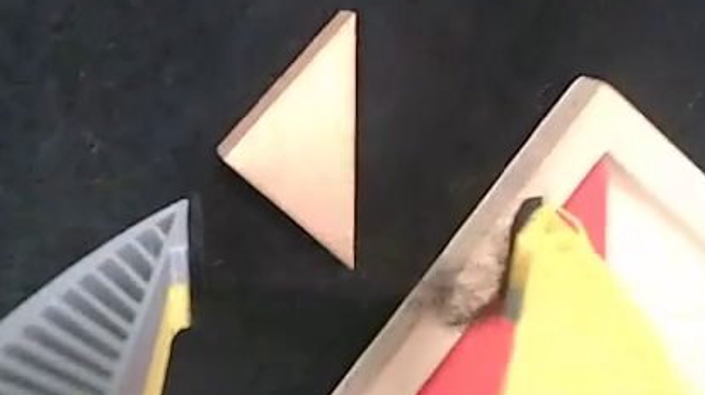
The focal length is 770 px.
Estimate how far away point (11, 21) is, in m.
0.131
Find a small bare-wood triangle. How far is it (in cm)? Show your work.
Location: (302, 143)
Opposite edges: (224, 138), (356, 139)
Span in pixels = sqrt((356 - 224)**2 + (139 - 138)**2) = 132 px
Actual span ~ 2.6 cm
Distance from the camera = focal length * actual span / span in pixels = 770 * 2.6 / 132 = 15.2 cm
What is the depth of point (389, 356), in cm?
15.6
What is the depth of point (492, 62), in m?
0.154
